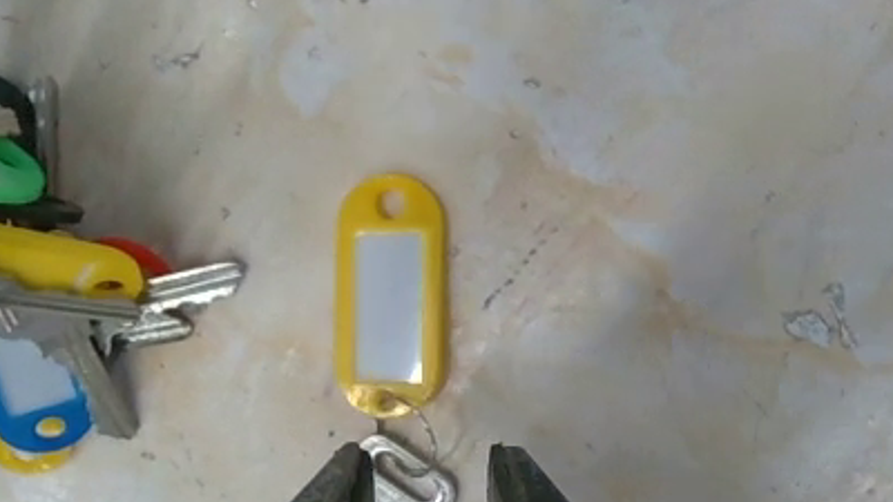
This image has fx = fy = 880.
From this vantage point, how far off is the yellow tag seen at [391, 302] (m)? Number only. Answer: 0.177
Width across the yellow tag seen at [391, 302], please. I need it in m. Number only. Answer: 0.023
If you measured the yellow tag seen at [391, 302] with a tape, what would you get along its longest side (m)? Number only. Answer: 0.049
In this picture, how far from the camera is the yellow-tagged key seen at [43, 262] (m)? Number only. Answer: 0.165
